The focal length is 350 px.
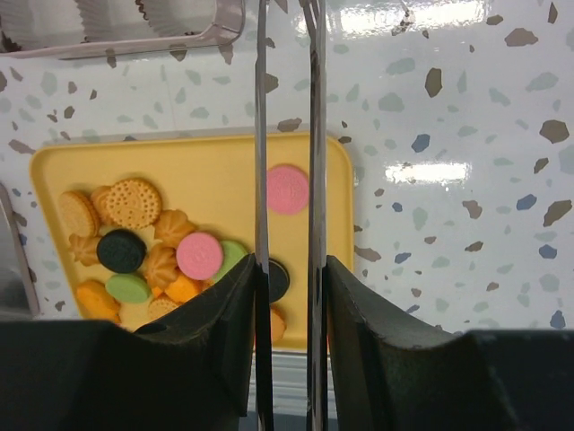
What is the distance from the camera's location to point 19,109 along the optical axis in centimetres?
32.5

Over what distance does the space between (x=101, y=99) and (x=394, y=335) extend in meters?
0.33

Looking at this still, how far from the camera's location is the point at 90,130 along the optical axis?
322 mm

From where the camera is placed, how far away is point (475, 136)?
273mm

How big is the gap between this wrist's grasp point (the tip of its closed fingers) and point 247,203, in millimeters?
181

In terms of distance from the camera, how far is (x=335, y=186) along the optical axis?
302mm

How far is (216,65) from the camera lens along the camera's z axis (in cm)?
28.3

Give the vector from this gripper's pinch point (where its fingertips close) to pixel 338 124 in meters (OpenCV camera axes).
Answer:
(0.037, -0.096, 0.136)

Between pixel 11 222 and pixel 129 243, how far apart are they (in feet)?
0.47

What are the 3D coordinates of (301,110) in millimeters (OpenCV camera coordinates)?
(6, -89, 286)

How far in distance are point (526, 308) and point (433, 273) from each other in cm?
9.2

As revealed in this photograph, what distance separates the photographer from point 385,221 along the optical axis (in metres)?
0.31

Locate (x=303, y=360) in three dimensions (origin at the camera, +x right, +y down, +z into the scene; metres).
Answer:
(0.010, 0.153, 0.386)

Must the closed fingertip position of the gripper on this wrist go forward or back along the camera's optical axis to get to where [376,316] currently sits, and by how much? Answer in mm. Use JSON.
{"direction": "back", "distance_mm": 66}

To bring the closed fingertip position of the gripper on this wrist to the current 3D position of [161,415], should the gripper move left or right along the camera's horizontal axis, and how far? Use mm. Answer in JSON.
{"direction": "left", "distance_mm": 17}

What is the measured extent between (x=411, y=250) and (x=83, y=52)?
1.030ft

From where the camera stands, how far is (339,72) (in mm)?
271

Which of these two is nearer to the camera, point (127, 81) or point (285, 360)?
point (127, 81)

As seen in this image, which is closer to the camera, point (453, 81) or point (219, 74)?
point (453, 81)

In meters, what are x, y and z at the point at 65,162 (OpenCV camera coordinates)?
(-0.220, -0.057, 0.337)

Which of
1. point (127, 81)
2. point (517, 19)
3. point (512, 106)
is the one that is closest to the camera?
point (517, 19)

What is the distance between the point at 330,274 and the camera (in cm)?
12.1

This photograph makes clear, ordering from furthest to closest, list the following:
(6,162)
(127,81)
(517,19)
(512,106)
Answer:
1. (6,162)
2. (127,81)
3. (512,106)
4. (517,19)

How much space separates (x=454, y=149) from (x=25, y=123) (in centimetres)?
38.6

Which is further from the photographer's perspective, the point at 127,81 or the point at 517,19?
the point at 127,81

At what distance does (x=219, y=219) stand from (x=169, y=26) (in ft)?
0.53

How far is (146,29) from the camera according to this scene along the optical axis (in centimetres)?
27.5
